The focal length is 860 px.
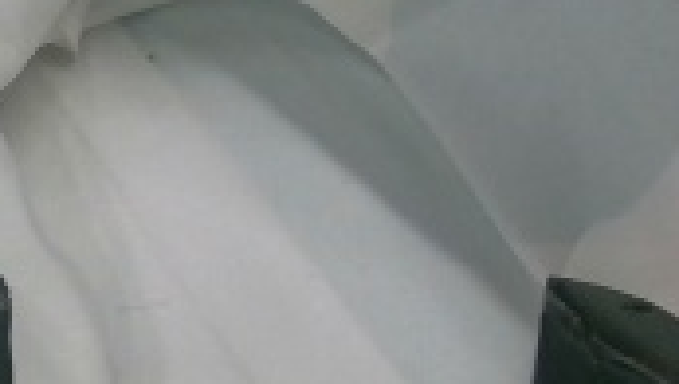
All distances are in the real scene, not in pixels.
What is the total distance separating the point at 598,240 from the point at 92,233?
0.14m

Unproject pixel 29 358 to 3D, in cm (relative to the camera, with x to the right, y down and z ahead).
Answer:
(-7.5, 4.0, 19.5)

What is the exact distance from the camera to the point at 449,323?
242 millimetres

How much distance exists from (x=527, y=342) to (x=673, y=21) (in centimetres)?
8.8

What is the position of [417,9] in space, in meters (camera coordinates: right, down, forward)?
(0.021, -0.053, 0.265)

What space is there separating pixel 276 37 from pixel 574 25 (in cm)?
11.8

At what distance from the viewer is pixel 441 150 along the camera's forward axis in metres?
0.28

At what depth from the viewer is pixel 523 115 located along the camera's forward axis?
0.823 feet

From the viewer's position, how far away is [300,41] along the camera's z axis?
31.1 cm

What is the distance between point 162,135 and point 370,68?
74mm

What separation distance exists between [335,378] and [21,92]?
0.15 meters

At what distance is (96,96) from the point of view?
29.0cm

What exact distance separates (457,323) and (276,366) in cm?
5.2

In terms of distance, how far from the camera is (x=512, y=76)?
0.25 m

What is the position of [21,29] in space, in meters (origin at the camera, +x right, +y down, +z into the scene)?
(-0.095, -0.049, 0.251)

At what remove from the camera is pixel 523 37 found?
0.800ft

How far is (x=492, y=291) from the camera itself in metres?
0.25

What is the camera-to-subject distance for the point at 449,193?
0.27 metres
